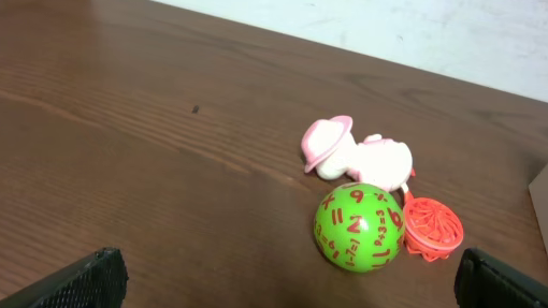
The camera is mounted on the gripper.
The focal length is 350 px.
### From the camera's view, does the soft pink toy sit left or right of the gripper?
right

### Would moving right or moving left take the gripper toward the green numbered ball?
right

### Along the gripper's pointing axis, does a displacement of 4.8 cm bring the fingertips beyond the plane level with the green numbered ball? Answer yes or no.
no

### To drag the green numbered ball across to the soft pink toy, does it go up or down in the image?
up

